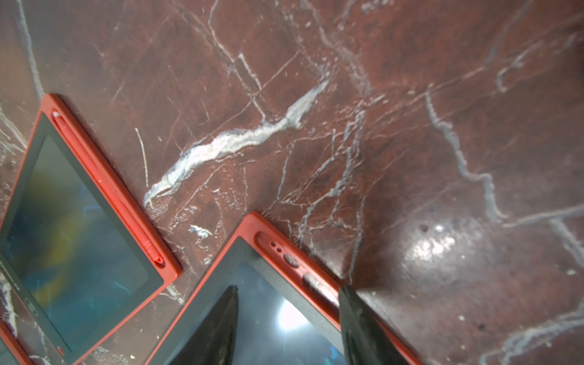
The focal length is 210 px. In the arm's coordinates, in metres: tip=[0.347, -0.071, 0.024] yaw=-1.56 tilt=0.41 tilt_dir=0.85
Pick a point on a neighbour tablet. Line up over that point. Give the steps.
Neighbour tablet: pixel (79, 236)
Where the gripper would land: (294, 282)
Offset right in the image ≈ -0.175 m
Offset up in the image ≈ -0.005 m (as if seen from straight overhead; perspective puts the point's pixel above the landing spot)
Image right, in the arm's axes = (cos(yaw), sin(yaw)) = (cos(-1.56), sin(-1.56)) = (0.011, -1.000)
Image up, in the arm's axes = (-sin(yaw), cos(yaw)) = (1.000, 0.011)
Move = offset right · image right + offset up · image up = -0.175 · (0.011, -1.000) + (-0.005) · (1.000, 0.011) = (-0.007, 0.175) m
Goal = tip + move = (0.347, -0.071) + (-0.007, 0.175) = (0.340, 0.104) m
Distance to move = √((-0.007)² + 0.175²) = 0.175 m
Lined up before moving (within 0.02 m)? 0.175 ≥ 0.02, so no
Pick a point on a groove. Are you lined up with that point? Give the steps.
Groove: pixel (290, 261)
Where the gripper would land: (294, 282)
Offset right in the image ≈ -0.002 m
Offset up in the image ≈ 0.010 m
Image right, in the arm's axes = (cos(yaw), sin(yaw)) = (cos(-1.56), sin(-1.56)) = (0.011, -1.000)
Image up, in the arm's axes = (-sin(yaw), cos(yaw)) = (1.000, 0.011)
Move = offset right · image right + offset up · image up = -0.002 · (0.011, -1.000) + 0.010 · (1.000, 0.011) = (0.010, 0.002) m
Goal = tip + move = (0.347, -0.071) + (0.010, 0.002) = (0.357, -0.069) m
Distance to move = √(0.010² + 0.002²) = 0.010 m
Lined up (within 0.02 m)? 0.010 < 0.02, so yes
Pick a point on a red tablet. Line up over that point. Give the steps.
Red tablet: pixel (271, 328)
Where the gripper would land: (294, 282)
Offset right in the image ≈ -0.013 m
Offset up in the image ≈ -0.032 m
Image right, in the arm's axes = (cos(yaw), sin(yaw)) = (cos(-1.56), sin(-1.56)) = (0.011, -1.000)
Image up, in the arm's axes = (-sin(yaw), cos(yaw)) = (1.000, 0.011)
Move = offset right · image right + offset up · image up = -0.013 · (0.011, -1.000) + (-0.032) · (1.000, 0.011) = (-0.032, 0.013) m
Goal = tip + move = (0.347, -0.071) + (-0.032, 0.013) = (0.315, -0.058) m
Distance to move = √((-0.032)² + 0.013²) = 0.035 m
Lined up before moving (within 0.02 m)? 0.035 ≥ 0.02, so no
